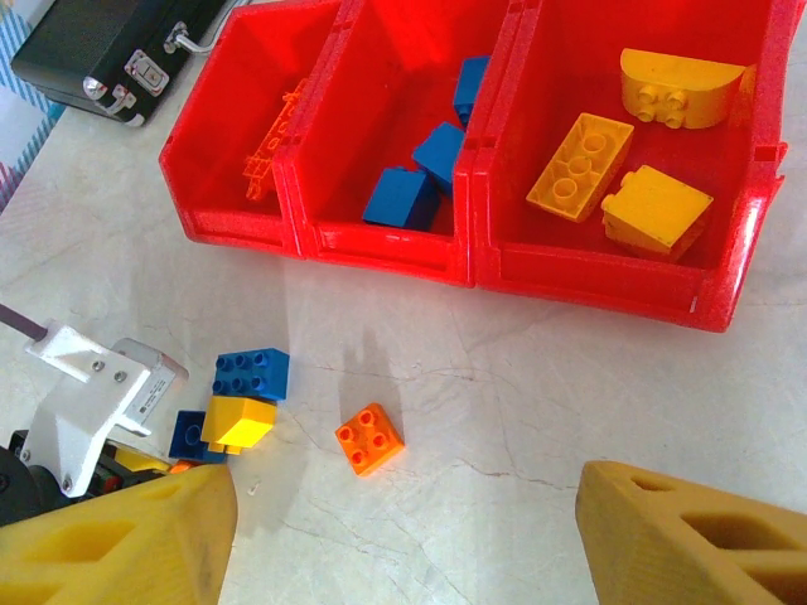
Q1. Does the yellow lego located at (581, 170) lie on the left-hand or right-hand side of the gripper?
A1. Right

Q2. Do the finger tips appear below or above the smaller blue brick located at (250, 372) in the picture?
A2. Below

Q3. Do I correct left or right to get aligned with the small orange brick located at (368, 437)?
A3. Left

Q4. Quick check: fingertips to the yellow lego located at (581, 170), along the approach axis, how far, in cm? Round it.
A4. About 22 cm

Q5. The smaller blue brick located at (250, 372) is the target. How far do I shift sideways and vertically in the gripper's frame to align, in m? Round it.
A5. Left by 0.10 m, then down by 0.11 m

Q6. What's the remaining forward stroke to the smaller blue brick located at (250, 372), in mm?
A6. About 207 mm

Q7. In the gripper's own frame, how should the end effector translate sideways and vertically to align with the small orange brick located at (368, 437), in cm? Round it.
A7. Left by 2 cm, then down by 13 cm

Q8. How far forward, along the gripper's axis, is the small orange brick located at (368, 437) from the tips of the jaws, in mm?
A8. About 157 mm

